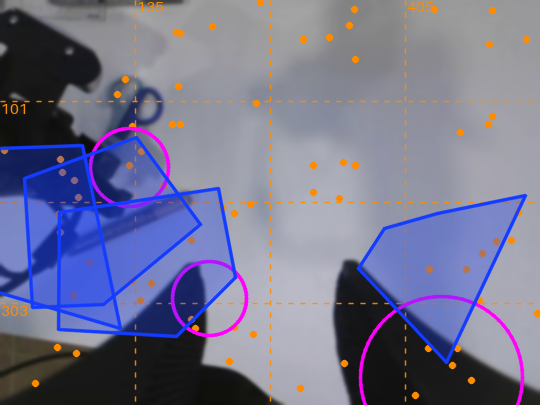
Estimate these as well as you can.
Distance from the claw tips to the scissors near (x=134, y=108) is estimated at 30.7 centimeters.
